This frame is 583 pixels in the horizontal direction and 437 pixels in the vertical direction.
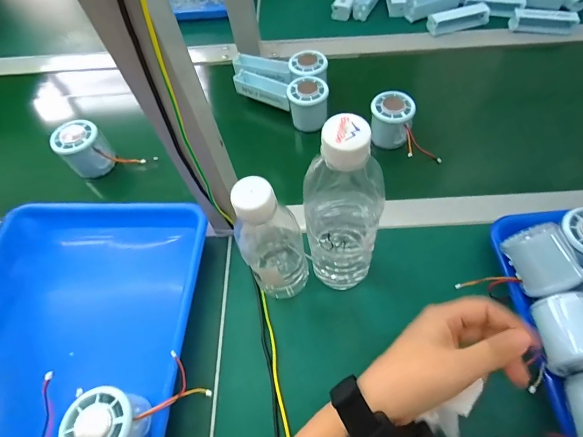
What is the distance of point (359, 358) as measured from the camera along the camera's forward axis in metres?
0.370

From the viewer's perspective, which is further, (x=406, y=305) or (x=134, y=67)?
(x=406, y=305)

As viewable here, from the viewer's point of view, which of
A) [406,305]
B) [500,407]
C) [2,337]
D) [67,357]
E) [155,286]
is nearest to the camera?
[500,407]

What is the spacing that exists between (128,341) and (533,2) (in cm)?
90.1

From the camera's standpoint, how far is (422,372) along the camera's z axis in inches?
9.46

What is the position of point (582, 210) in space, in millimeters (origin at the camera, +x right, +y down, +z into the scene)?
(302, -8, 352)

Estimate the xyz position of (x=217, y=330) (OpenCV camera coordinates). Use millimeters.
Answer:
(-79, 121, 401)

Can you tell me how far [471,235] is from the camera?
1.371 ft

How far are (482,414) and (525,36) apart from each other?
23.58 inches

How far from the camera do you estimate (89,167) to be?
518 mm

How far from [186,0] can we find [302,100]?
42.3 cm

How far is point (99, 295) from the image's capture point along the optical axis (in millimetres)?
540

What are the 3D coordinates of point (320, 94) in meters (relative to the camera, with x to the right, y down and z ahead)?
(0.041, -0.171, 0.498)

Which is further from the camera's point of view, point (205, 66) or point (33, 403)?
point (205, 66)

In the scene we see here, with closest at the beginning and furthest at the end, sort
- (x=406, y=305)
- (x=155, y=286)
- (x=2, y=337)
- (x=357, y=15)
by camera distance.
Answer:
(x=406, y=305) < (x=2, y=337) < (x=155, y=286) < (x=357, y=15)

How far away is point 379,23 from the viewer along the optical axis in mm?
694

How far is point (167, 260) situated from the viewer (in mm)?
592

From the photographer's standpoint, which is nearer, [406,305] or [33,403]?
[406,305]

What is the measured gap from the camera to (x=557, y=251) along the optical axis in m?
0.330

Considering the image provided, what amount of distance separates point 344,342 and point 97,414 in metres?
0.227

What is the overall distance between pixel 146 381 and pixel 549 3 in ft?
3.091

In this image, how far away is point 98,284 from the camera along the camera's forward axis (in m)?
0.540

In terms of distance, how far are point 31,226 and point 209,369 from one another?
298 millimetres
